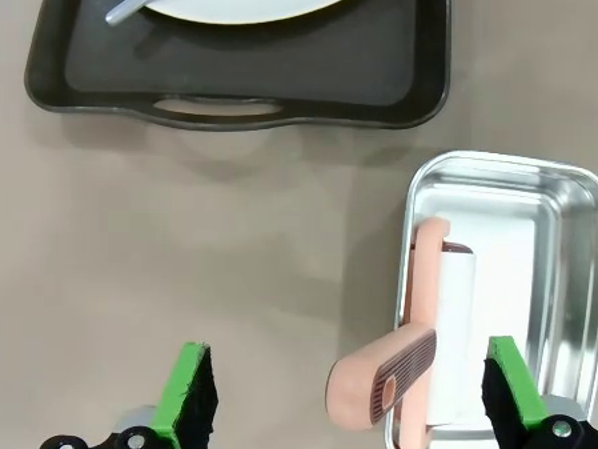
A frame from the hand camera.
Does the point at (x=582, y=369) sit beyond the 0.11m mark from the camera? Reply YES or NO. YES
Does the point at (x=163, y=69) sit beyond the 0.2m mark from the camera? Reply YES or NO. YES
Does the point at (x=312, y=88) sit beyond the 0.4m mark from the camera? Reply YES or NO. NO
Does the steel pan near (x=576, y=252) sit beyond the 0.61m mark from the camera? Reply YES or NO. NO
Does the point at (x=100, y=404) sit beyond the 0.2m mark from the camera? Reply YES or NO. YES
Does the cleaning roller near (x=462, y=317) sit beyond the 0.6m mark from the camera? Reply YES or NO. NO
